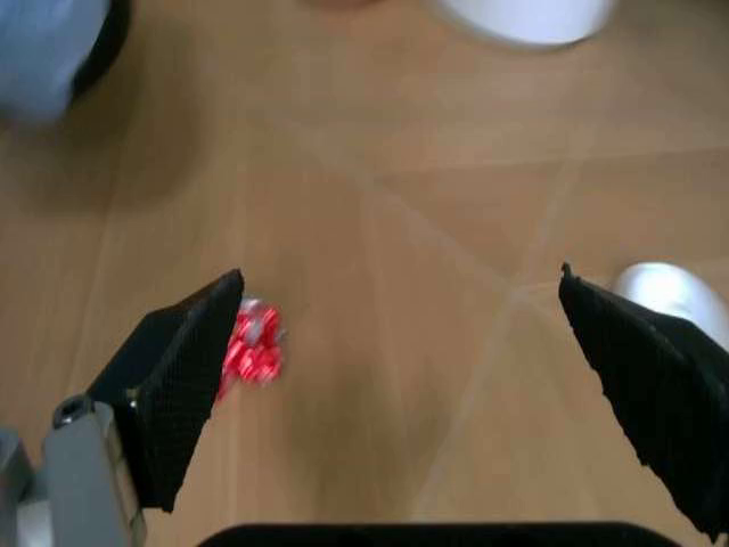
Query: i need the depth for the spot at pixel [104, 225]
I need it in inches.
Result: 15.3 in
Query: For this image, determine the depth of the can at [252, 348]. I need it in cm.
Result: 29.9 cm
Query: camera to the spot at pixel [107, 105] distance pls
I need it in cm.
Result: 46.7 cm
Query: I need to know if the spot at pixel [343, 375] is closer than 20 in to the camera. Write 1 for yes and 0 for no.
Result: 1
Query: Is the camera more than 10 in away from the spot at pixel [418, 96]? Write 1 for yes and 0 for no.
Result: 1
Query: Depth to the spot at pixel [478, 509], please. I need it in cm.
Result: 28.7 cm
